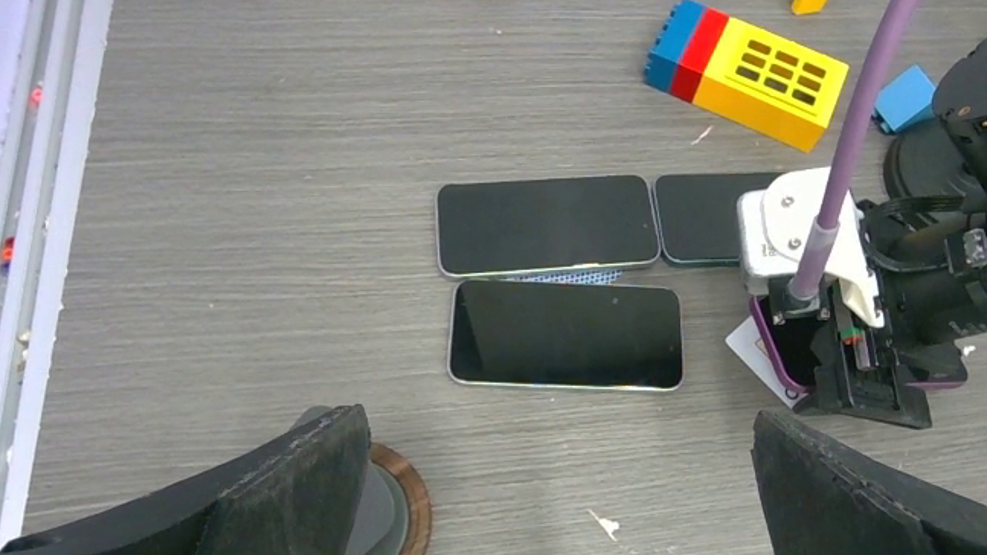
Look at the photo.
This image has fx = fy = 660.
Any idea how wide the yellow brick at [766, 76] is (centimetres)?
9.6 cm
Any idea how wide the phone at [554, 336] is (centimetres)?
6.6 cm
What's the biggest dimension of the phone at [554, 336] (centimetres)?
14.5 cm
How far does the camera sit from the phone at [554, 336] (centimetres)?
41.7 cm
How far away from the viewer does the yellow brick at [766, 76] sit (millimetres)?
475 mm
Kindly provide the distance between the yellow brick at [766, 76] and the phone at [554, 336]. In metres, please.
0.249 m
